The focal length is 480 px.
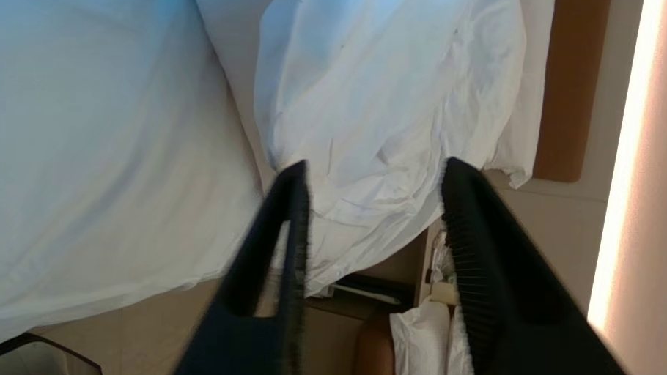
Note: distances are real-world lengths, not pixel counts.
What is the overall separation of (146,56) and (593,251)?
1.745m

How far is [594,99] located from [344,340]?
1.170 meters

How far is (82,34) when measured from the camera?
6.97 inches

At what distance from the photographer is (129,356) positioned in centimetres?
101.4

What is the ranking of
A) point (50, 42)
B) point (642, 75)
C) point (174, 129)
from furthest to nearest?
point (642, 75), point (174, 129), point (50, 42)

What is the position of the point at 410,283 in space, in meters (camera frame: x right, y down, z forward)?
(0.266, 0.332, 1.631)

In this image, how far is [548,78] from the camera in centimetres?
161.9

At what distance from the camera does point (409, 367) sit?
59.01 inches

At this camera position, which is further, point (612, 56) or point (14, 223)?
point (612, 56)

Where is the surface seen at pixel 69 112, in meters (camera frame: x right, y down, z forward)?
(-0.100, -0.028, 0.181)

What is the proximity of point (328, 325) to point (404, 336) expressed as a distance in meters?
0.300

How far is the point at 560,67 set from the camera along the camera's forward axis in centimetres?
160.7

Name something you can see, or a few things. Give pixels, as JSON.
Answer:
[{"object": "duvet", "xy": [378, 88]}]

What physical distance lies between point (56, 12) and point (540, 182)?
170.4 cm

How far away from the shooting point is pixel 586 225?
162.3 centimetres

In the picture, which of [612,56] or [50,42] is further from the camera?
[612,56]

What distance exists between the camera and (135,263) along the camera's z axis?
25.6 cm

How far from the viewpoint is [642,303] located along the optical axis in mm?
1582
